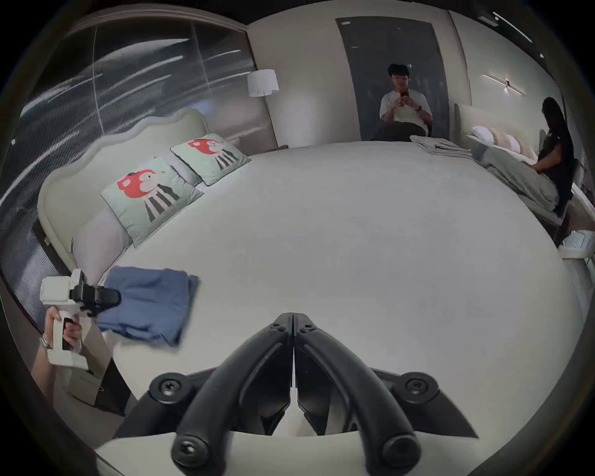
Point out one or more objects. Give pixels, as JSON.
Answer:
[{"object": "T-shirt", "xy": [151, 300]}]

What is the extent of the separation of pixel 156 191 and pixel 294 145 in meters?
2.44

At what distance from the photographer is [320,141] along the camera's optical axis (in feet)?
8.04

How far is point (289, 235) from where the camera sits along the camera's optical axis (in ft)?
1.19

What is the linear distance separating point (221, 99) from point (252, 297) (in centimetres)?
219.7

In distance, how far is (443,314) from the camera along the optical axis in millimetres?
164

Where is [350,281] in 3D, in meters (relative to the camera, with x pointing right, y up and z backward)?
(0.078, -0.062, -0.247)

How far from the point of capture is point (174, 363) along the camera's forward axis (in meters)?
0.18

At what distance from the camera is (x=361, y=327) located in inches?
7.48

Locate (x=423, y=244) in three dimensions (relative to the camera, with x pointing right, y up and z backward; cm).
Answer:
(22.6, -0.9, -26.4)

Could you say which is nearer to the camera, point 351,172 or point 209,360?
point 209,360

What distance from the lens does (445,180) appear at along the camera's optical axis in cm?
42.8

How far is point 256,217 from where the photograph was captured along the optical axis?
0.46 m

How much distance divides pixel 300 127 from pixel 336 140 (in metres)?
0.59

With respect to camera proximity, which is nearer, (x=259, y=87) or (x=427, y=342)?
(x=427, y=342)

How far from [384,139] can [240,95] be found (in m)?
1.88

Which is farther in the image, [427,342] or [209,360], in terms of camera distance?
[209,360]

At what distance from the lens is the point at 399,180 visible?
0.47m
